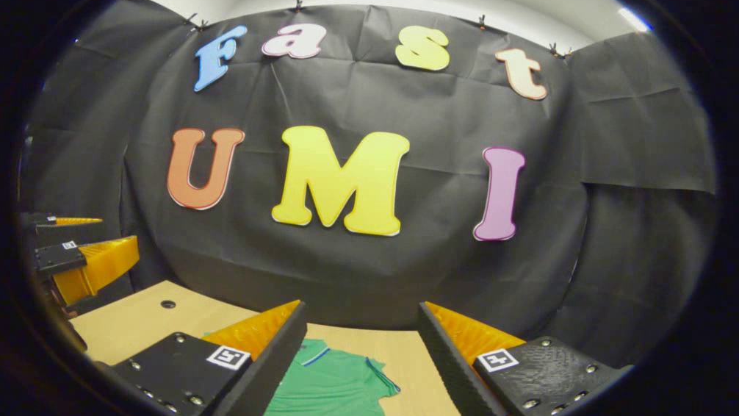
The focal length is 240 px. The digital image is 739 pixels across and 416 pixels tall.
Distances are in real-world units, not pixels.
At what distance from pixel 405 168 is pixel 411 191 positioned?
7.2 centimetres

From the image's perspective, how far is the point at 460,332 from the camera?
0.326 ft

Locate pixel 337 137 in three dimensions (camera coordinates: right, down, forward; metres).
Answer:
(-0.088, -0.221, 0.622)

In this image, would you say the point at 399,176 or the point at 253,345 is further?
the point at 399,176

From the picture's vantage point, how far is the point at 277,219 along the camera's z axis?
0.610 metres

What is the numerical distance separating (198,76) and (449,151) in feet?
3.230

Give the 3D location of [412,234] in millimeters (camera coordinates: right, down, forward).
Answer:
(115, 80, 619)

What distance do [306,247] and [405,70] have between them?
26.94 inches

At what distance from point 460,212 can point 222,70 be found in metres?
0.992

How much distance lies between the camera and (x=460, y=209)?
0.614m

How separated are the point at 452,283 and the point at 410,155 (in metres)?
0.435

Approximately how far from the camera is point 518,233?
0.612 metres

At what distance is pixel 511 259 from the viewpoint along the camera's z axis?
0.616m

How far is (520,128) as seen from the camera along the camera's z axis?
2.000ft

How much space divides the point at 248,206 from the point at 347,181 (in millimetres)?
294

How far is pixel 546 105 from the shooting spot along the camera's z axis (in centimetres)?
59.4

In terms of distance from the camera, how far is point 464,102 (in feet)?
2.054

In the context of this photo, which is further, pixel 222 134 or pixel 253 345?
pixel 222 134

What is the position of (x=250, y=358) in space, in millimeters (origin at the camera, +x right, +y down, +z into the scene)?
(-48, 70, 68)

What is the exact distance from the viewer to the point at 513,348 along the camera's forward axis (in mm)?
65
